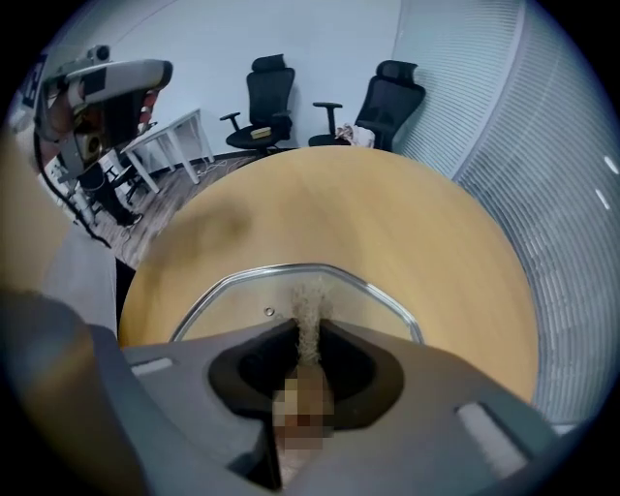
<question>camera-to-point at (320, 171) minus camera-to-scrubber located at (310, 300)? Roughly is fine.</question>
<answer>~0.18 m</answer>
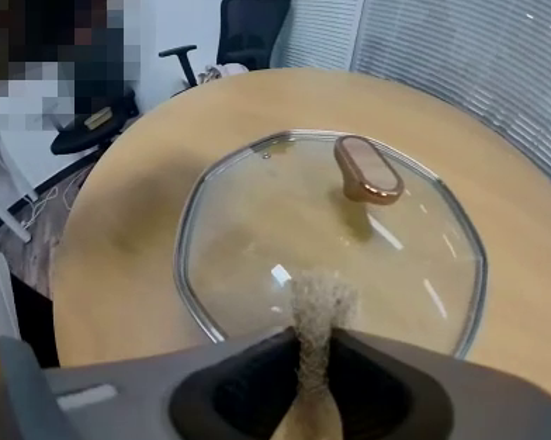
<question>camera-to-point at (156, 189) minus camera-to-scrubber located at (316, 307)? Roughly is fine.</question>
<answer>~0.13 m</answer>
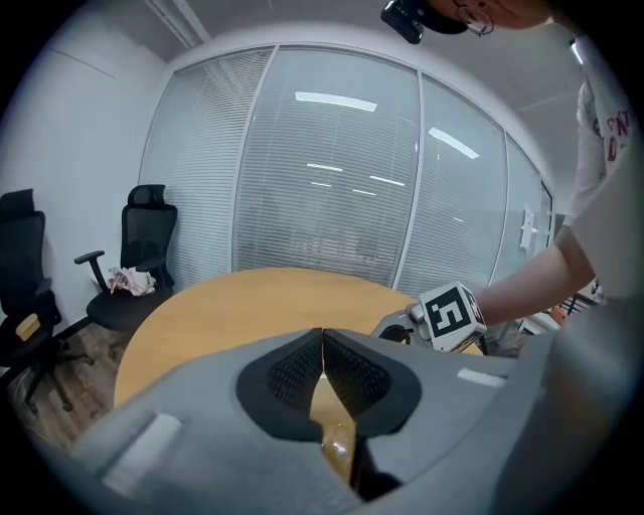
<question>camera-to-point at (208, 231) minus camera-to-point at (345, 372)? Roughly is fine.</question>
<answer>~0.81 m</answer>
